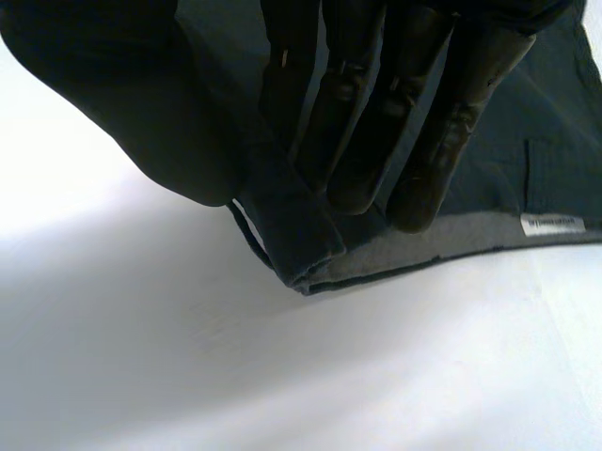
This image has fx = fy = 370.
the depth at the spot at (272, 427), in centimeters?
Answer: 22.4 centimeters
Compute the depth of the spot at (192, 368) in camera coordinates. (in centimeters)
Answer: 22.5 centimeters
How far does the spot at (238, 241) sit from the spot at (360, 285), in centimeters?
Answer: 8.7 centimeters
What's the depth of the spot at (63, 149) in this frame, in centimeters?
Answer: 24.0 centimeters
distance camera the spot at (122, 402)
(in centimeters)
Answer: 21.5 centimeters
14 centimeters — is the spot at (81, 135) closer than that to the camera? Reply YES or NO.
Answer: NO
